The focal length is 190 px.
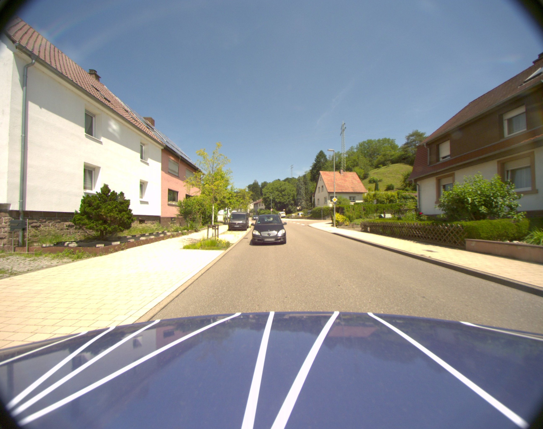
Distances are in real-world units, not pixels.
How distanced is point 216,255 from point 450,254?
864 centimetres

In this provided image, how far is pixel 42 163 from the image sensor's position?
288 inches

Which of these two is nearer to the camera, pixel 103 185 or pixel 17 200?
pixel 17 200

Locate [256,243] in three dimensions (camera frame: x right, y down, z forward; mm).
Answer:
(-816, 1329, 9488)

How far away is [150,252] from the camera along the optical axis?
26.1 ft

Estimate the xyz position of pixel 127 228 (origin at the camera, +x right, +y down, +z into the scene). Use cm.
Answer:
(-683, 54, 901)

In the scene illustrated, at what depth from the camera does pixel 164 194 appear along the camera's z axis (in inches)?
617

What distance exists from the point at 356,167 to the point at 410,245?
62.7 m

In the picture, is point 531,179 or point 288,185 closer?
point 531,179

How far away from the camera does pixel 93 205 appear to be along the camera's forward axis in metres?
7.95

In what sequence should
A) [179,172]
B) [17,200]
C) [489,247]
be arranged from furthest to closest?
[179,172] > [17,200] > [489,247]

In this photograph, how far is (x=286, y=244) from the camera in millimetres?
10690

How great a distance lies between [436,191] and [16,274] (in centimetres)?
1990

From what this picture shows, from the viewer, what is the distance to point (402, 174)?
2030 inches

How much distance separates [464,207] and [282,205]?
64.1 m

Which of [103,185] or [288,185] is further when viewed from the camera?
[288,185]

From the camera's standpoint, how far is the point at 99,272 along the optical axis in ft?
17.4

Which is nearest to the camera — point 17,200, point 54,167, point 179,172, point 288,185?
point 17,200

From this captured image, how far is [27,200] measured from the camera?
6.91 meters

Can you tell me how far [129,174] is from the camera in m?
11.8

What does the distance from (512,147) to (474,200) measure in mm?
4453

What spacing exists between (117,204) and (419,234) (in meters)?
13.9

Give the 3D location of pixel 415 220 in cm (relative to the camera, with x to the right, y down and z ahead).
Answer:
(862, 23, 1154)
